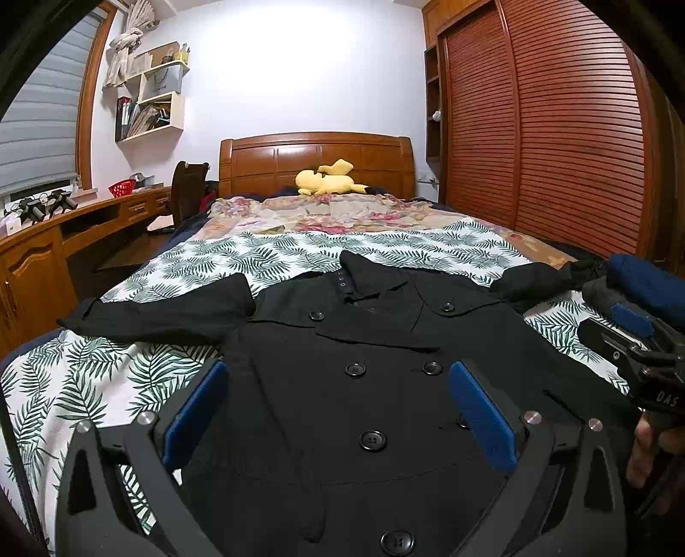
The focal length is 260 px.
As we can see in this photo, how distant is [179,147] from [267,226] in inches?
53.10

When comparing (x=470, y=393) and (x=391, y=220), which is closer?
(x=470, y=393)

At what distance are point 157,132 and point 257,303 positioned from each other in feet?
6.367

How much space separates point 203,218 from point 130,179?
29.98 inches

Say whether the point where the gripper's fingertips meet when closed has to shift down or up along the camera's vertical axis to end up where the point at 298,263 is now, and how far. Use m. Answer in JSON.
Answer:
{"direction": "up", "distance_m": 0.089}

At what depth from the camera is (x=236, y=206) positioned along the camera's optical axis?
1.433 meters

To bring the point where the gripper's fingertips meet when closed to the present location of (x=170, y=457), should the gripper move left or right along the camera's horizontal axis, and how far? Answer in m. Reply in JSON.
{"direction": "left", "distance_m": 0.051}

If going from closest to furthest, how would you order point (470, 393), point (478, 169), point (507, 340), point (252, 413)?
point (470, 393)
point (252, 413)
point (507, 340)
point (478, 169)

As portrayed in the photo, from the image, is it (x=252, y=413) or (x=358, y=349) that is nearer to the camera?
(x=252, y=413)

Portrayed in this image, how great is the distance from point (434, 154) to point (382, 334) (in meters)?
1.999

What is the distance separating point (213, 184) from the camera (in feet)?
5.358

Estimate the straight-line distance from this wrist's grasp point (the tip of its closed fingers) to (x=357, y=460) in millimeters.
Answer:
119

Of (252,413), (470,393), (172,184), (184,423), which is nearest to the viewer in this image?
(184,423)

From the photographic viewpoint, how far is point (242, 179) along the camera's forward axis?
1.687 m

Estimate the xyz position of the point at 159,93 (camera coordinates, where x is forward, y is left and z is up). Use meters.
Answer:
(1.200, 1.340, 1.420)

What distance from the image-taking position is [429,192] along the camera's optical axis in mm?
2075

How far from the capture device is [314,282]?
0.493 metres

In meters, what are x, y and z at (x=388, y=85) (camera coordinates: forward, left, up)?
(1.652, -0.391, 1.611)

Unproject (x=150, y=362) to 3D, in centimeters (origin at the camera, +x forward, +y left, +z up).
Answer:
(28.6, 26.4, -10.7)

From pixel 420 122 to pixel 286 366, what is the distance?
221.7 centimetres

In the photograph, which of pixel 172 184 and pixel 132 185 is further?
pixel 132 185

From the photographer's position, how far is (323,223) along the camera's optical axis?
1.172m

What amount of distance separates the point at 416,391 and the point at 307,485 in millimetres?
153

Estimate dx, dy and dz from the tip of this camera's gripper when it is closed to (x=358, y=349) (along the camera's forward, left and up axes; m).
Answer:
(0.201, -0.024, -0.048)

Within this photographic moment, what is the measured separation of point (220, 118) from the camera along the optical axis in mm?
1563

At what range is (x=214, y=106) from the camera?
4.947ft

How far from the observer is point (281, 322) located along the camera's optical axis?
0.357 m
